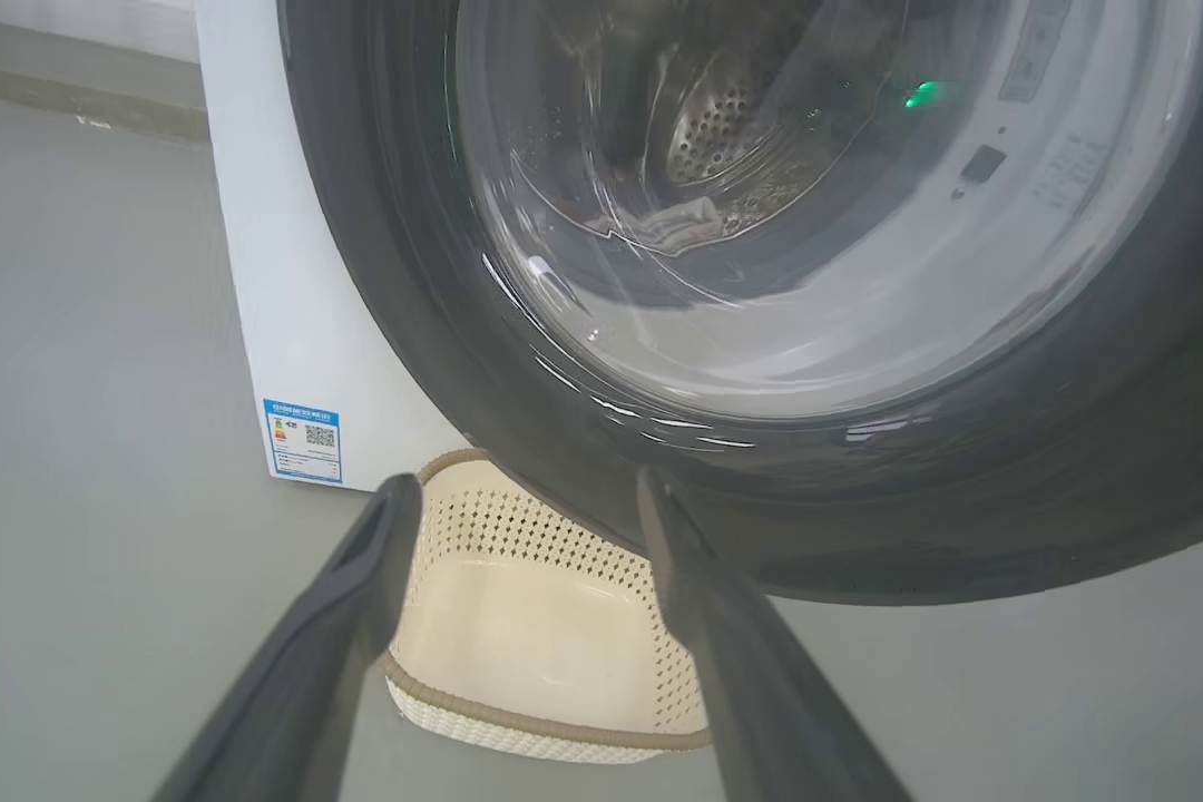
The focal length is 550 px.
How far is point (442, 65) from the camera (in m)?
0.286
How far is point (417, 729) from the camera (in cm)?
43.8
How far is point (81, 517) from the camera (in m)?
0.487
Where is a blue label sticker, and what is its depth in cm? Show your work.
Position in the image: (303, 440)
Edge pixels: (269, 443), (339, 439)
Size in the image = √((339 - 269)² + (443 - 439)²) = 70 px
Real size ≈ 6.8 cm
Distance from the camera = focal length × real size / size in the image = 550 × 6.8 / 70 = 53.4 cm
